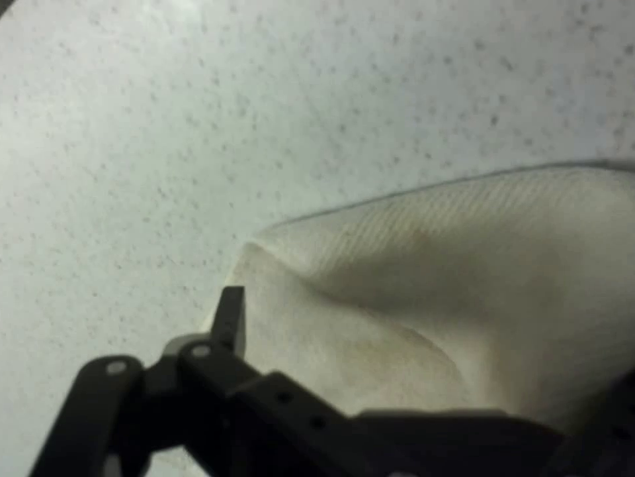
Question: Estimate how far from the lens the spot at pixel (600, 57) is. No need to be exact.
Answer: 12cm.

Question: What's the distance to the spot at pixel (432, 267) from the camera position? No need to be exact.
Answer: 15cm.

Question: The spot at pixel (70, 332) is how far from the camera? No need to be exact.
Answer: 24cm.

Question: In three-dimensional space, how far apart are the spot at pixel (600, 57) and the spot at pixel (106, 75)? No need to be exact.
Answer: 14cm.

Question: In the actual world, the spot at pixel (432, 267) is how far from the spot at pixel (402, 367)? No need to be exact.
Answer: 4cm.

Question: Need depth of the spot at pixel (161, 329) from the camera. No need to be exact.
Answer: 21cm.

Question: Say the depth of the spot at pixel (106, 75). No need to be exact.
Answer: 16cm.

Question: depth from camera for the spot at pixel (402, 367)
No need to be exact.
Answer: 17cm.

